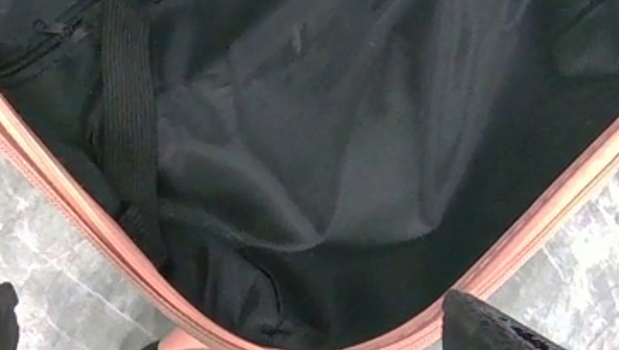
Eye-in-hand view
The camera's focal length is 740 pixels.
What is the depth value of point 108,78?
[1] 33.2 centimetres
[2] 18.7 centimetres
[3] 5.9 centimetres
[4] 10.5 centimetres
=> 1
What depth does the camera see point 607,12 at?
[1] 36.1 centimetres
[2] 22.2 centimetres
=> 1
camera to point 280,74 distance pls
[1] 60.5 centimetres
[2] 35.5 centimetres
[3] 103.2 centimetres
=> 2
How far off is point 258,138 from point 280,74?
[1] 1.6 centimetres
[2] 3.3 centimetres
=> 2
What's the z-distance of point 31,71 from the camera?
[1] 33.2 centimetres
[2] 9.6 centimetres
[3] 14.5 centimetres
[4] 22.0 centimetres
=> 1
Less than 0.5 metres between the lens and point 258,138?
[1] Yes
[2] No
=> 1
